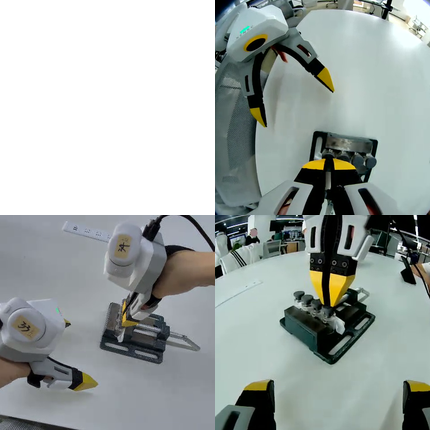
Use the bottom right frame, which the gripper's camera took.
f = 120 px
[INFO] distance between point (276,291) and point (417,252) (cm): 584.0
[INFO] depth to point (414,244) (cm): 317.3
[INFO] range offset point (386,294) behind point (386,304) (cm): 5.2
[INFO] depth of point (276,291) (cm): 35.2
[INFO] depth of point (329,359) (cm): 16.7
